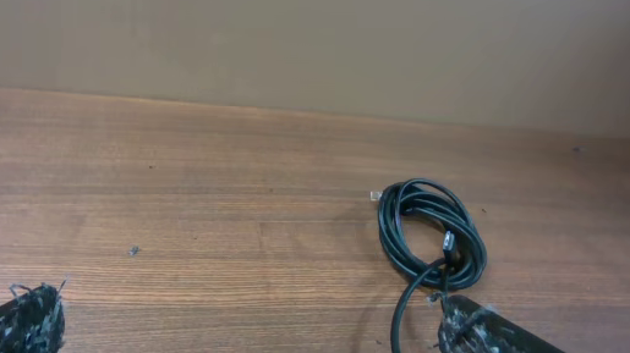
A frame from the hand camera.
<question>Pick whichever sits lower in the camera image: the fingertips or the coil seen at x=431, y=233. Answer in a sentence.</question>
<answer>In the camera image, the fingertips appear lower than the coil seen at x=431, y=233.</answer>
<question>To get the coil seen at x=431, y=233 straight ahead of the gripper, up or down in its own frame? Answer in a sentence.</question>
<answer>You'd move down.</answer>
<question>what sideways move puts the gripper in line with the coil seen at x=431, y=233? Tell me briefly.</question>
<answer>Should be 18.4 centimeters to the right.</answer>
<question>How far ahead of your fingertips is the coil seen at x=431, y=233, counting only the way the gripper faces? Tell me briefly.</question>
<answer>Estimated 27.8 centimeters.</answer>
